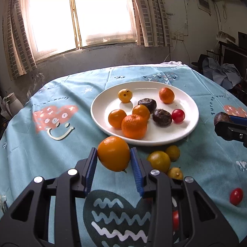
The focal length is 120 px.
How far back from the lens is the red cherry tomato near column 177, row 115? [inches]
9.0 in
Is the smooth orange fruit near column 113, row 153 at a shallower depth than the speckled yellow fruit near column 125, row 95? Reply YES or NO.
YES
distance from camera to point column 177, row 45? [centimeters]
97.1 cm
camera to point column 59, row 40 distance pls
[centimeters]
76.4 cm
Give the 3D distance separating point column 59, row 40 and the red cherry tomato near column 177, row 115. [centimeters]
116.7 cm
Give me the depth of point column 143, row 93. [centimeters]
34.5 cm
